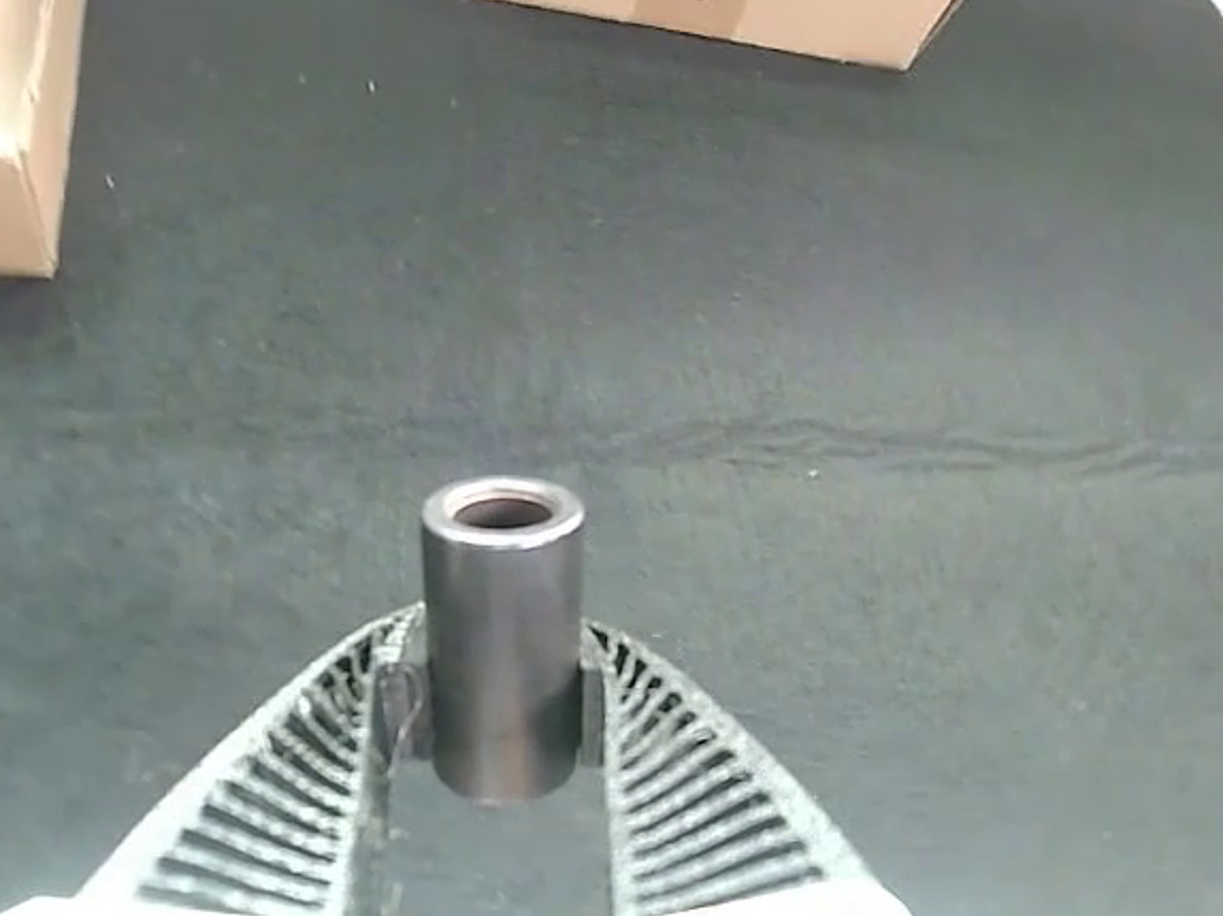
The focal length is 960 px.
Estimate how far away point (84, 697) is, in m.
0.195
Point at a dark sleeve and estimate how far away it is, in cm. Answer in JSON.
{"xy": [506, 586], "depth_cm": 10.9}
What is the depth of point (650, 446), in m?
0.268
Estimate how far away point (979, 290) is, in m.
0.351
